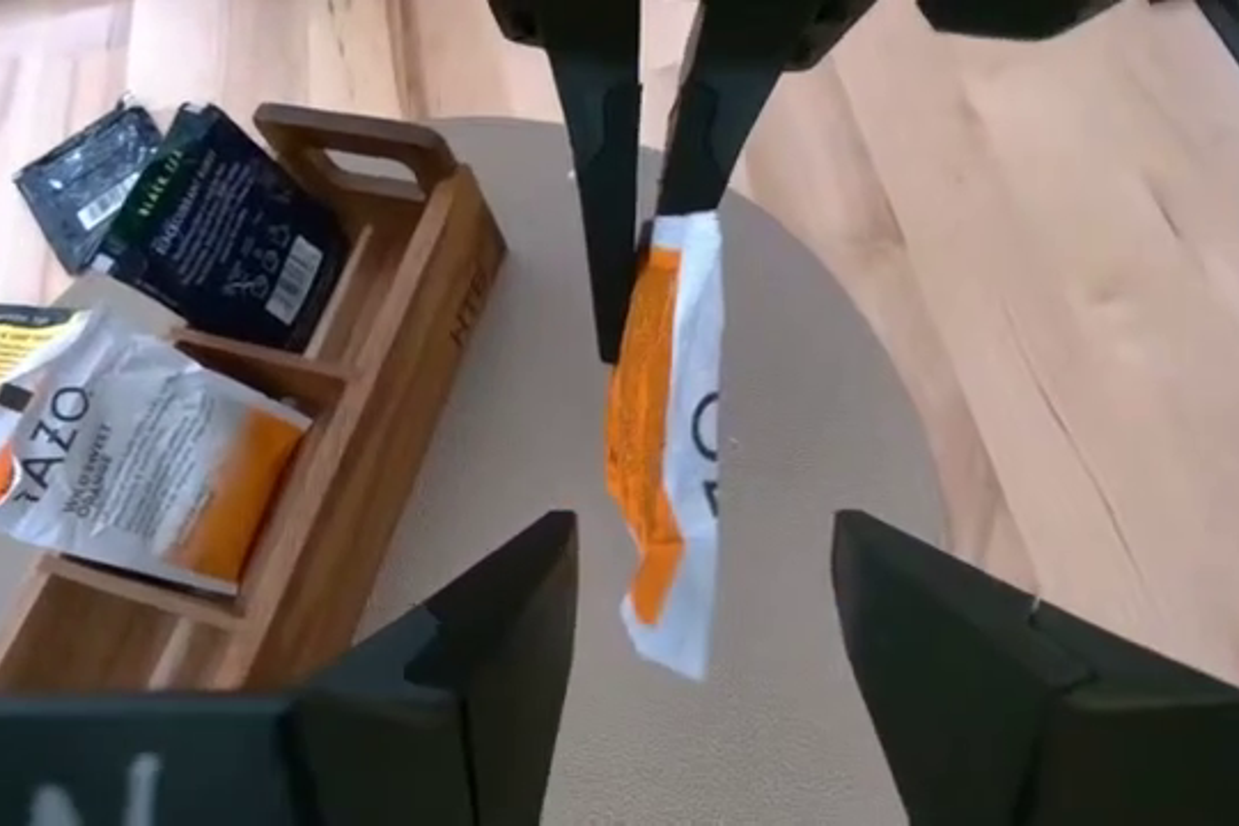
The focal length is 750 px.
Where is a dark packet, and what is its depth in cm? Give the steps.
Pixel: (226, 242)
Edges: (139, 179), (332, 291)
Apparent size = sqrt((332 - 139)**2 + (291 - 179)**2) = 223 px
Actual size ~ 7.1 cm
Distance from the camera = focal length * actual size / apparent size = 750 * 7.1 / 223 = 23.9 cm
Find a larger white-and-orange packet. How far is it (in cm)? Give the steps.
Pixel: (122, 455)
Edges: (74, 556), (167, 343)
Apparent size = sqrt((167 - 74)**2 + (556 - 343)**2) = 232 px
Actual size ~ 6.4 cm
Distance from the camera = focal length * actual size / apparent size = 750 * 6.4 / 232 = 20.7 cm
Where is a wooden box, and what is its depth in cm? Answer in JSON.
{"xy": [102, 632], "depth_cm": 22.8}
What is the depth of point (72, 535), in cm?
20.1
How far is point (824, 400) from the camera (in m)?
0.257
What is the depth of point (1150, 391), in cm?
24.7
